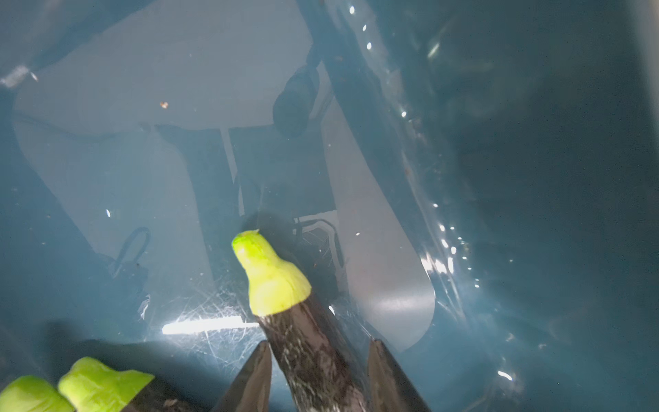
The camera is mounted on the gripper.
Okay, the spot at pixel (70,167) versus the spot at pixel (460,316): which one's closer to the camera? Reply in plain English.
It looks like the spot at pixel (70,167) is nearer.
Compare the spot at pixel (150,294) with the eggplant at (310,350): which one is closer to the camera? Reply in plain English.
I'd say the eggplant at (310,350).
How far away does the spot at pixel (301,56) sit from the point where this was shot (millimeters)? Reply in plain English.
About 106 mm from the camera.
